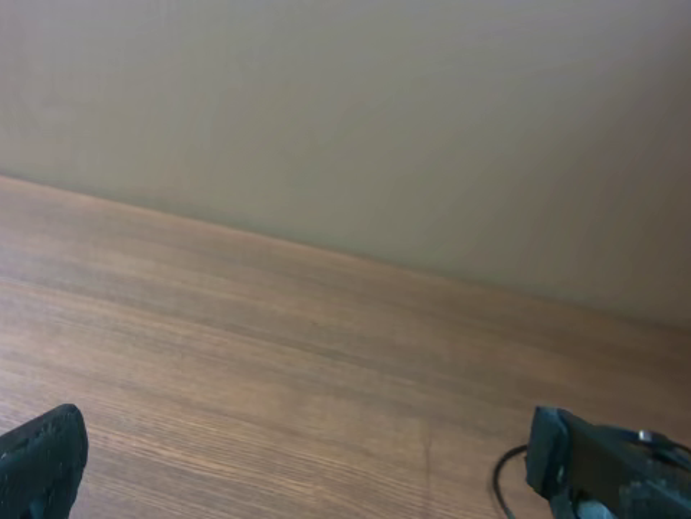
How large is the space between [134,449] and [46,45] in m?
0.539

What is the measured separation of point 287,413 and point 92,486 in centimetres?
13.7

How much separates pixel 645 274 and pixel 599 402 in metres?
0.267

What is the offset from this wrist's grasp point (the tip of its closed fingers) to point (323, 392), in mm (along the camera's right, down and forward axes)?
(-12, 73, 284)

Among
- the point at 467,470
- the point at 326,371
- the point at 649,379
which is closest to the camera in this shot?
the point at 467,470

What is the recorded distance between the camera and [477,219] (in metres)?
0.621

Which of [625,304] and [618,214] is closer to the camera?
[618,214]

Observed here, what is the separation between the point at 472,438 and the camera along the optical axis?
370 mm

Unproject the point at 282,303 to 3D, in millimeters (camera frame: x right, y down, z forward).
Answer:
(-67, 46, 489)

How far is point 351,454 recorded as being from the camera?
1.081 ft

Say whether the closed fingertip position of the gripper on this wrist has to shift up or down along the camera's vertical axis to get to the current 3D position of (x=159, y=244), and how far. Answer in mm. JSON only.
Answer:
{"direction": "up", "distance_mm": 53}

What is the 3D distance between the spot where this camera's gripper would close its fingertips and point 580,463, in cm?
4.9

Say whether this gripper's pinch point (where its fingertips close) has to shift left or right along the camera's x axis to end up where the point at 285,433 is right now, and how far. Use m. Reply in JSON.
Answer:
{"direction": "left", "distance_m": 0.037}

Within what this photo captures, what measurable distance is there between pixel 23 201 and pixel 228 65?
12.42 inches

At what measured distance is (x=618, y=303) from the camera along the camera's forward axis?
25.77 inches

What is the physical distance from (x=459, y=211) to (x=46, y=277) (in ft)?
1.581

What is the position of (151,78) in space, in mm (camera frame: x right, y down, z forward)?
(-246, -229, 574)

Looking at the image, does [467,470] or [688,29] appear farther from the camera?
[688,29]

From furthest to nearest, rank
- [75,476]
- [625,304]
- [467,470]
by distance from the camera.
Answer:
[625,304], [467,470], [75,476]

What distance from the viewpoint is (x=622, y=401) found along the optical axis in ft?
1.510

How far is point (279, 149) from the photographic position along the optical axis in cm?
59.9

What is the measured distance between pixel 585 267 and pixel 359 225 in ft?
0.996

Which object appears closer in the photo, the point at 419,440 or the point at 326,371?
the point at 419,440

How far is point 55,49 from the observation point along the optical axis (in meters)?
0.566

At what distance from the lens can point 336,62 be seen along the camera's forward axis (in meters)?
0.552

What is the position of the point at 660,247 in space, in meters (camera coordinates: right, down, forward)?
(0.400, -0.016, 0.618)

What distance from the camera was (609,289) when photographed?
0.646m
